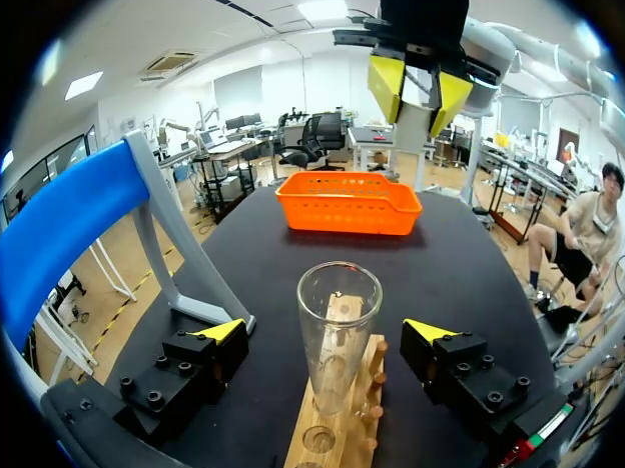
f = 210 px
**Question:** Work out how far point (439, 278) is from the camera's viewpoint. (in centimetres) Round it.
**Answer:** approximately 31 cm

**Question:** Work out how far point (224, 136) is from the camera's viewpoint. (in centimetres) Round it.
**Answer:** approximately 203 cm

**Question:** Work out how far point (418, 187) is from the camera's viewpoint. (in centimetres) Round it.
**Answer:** approximately 173 cm

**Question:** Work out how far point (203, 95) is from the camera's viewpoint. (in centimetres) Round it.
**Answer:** approximately 449 cm

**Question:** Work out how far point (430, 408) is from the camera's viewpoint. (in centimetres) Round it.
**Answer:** approximately 14 cm

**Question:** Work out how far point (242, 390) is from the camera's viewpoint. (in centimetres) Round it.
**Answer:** approximately 19 cm

